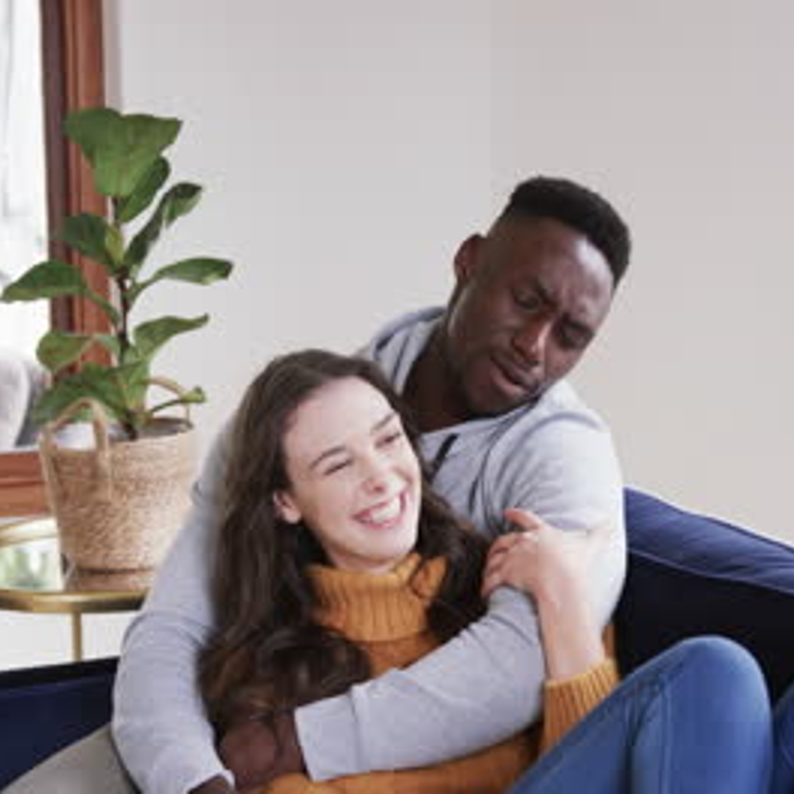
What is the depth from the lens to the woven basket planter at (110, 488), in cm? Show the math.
Edges: (99, 404), (99, 573)
Actual size across the line of sight: about 23.2 cm
Apparent size = 573 - 404 = 169 px
Focal length: about 1800 px
Depth = focal length * actual size / apparent size = 1800 * 23.2 / 169 = 247.1 cm
